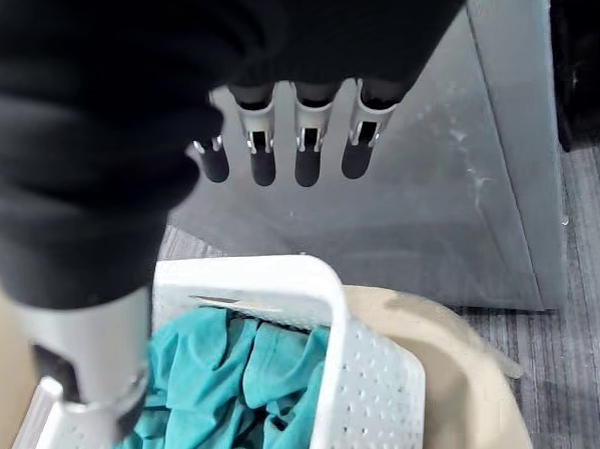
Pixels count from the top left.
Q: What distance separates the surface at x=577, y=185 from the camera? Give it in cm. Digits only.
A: 59
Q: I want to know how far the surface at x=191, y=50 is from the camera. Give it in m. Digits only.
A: 0.05
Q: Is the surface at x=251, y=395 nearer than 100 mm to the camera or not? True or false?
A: False.
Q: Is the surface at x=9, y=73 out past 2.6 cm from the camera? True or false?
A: True.
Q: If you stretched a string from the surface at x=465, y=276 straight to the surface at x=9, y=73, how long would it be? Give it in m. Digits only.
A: 0.50
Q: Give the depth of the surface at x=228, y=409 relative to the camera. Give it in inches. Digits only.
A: 9
